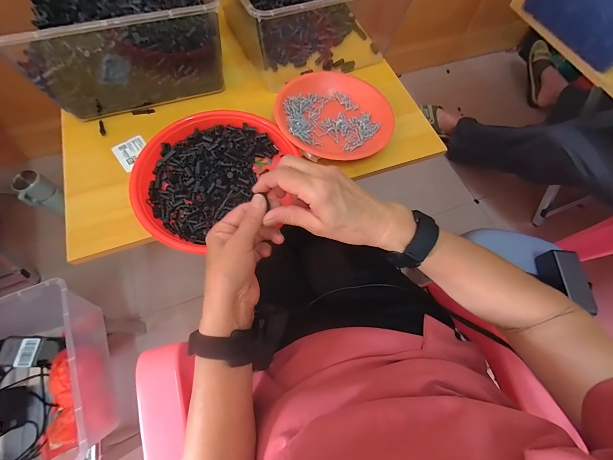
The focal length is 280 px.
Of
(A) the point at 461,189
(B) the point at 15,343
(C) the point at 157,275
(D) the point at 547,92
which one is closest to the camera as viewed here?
(B) the point at 15,343

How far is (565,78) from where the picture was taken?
1142 millimetres

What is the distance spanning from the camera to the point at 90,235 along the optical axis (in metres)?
0.407

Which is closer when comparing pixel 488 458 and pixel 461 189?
pixel 488 458

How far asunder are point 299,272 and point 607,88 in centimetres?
74.6

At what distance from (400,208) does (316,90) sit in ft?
1.051

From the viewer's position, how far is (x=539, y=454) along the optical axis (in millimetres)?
174

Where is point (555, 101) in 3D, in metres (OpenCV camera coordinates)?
(1.079, -0.557, 1.206)

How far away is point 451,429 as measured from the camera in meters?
0.213

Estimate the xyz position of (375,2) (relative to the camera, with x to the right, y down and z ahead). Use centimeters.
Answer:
(22.4, -74.2, 90.7)

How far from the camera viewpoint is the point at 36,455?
506mm

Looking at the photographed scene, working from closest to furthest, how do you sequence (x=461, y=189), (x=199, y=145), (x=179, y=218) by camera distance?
1. (x=179, y=218)
2. (x=199, y=145)
3. (x=461, y=189)

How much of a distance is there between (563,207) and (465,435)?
1.328 meters

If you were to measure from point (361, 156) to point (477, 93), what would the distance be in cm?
127.8

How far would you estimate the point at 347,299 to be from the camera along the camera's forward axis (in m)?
0.434

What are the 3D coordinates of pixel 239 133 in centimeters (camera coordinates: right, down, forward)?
(-11.0, -15.8, 45.5)

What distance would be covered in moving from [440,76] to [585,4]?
84.5cm

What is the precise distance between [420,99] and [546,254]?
1050 millimetres

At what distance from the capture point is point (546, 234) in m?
1.276

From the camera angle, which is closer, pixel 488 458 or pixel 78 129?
pixel 488 458

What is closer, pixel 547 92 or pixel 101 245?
pixel 101 245

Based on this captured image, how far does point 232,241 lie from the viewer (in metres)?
0.271

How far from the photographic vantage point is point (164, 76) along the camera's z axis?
0.445 metres
